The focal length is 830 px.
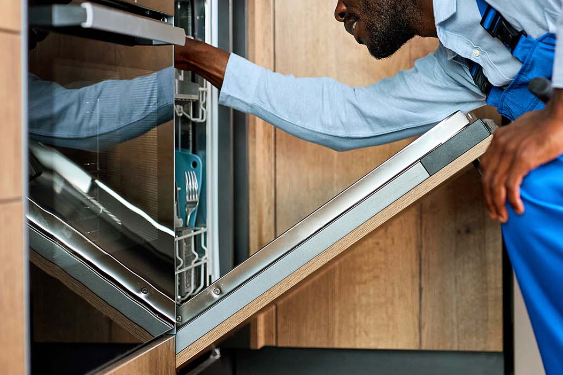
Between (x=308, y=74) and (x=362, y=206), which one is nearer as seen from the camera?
(x=362, y=206)

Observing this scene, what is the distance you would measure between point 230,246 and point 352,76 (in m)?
0.49

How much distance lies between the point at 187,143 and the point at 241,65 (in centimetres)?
26

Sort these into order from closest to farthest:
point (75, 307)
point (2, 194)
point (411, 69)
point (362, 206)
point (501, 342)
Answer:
1. point (2, 194)
2. point (75, 307)
3. point (362, 206)
4. point (411, 69)
5. point (501, 342)

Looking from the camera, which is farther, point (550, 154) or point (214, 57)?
point (214, 57)

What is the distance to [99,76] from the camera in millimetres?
1126

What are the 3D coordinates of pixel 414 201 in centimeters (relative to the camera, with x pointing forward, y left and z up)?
(144, -23, -2)

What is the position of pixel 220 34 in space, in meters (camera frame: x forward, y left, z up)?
(1.84, 0.14, 0.34)

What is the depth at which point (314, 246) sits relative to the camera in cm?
141

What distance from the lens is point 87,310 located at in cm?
114

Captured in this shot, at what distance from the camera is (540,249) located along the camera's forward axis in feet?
3.56

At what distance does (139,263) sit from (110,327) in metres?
0.12

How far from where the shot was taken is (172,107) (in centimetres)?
134

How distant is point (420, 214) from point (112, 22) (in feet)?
3.57

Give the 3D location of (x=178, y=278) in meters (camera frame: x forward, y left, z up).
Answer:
(1.67, 0.20, -0.18)

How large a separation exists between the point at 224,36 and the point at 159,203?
63 cm

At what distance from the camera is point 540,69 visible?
1293 mm

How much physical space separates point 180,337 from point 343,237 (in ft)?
1.05

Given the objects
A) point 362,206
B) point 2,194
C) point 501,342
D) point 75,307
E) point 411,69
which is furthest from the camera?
point 501,342

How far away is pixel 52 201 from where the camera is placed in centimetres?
105

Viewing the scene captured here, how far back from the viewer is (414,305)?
6.48 ft

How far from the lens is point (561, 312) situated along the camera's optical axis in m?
1.10
